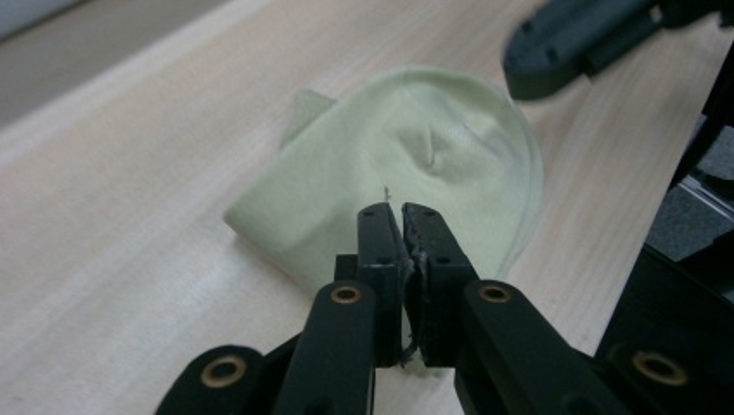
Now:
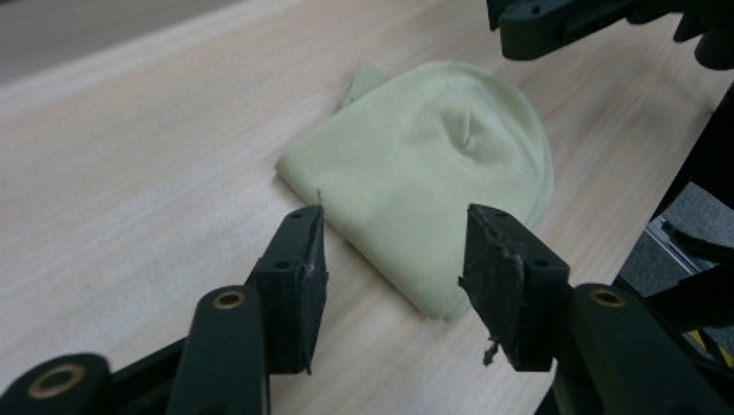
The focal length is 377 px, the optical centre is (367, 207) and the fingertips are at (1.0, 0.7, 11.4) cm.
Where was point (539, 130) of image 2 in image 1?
[515, 125]
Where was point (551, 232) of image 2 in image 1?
[547, 236]
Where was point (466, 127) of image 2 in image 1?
[428, 144]
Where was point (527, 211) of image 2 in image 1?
[513, 228]
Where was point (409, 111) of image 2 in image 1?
[365, 134]
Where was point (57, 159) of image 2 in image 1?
out of view
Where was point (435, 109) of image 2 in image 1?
[390, 129]
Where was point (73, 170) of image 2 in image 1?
out of view
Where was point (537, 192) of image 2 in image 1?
[524, 200]
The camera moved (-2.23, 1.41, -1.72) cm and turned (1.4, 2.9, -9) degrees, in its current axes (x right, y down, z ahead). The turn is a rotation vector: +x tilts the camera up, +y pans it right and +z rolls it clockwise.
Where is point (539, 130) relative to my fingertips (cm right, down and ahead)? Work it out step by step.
Same point in image 1: (515, 125)
Lens distortion: small
Without the rotation = (515, 125) rotated by (-1.4, -2.9, 9) degrees = (503, 158)
Shift in x = 503 − 539 = -36 px
Pixels from centre = 503 − 367 = 136 px
Depth = (focal length × move right − pixels from centre × move ahead) ÷ shift = (377 × (-2.23) − 136 × (-1.72)) ÷ (-36) = (-840.71 − (-233.92)) ÷ (-36) = -606.79 ÷ (-36) = 16.9 cm
Right of the camera = (x − centre x) × depth ÷ focal length = (539 − 367) × 16.9 ÷ 377 = 7.7 cm
Down from the camera = (y − centre y) × depth ÷ focal length = (130 − 207) × 16.9 ÷ 377 = -3.5 cm
Offset = (right, down, depth) − fingertips = (7.7, -3.5, 16.9) − (1.0, 0.7, 11.4) = (6.7, -4.2, 5.5) cm
Between the fingers? no
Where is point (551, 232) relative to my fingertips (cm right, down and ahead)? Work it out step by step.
Same point in image 1: (547, 236)
Lens distortion: small
Without the rotation = (547, 236) rotated by (-1.4, -2.9, 9) degrees = (517, 270)
Shift in y = 270 − 232 = 38 px
Pixels from centre = 270 − 207 = 63 px
Depth = (focal length × move down − pixels from centre × move ahead) ÷ shift = (377 × 1.41 − 63 × (-1.72)) ÷ 38 = (531.57 − (-108.36)) ÷ 38 = 639.93 ÷ 38 = 16.8 cm
Right of the camera = (x − centre x) × depth ÷ focal length = (551 − 367) × 16.8 ÷ 377 = 8.2 cm
Down from the camera = (y − centre y) × depth ÷ focal length = (232 − 207) × 16.8 ÷ 377 = 1.1 cm
Offset = (right, down, depth) − fingertips = (8.2, 1.1, 16.8) − (1.0, 0.7, 11.4) = (7.2, 0.4, 5.4) cm
Between the fingers? no
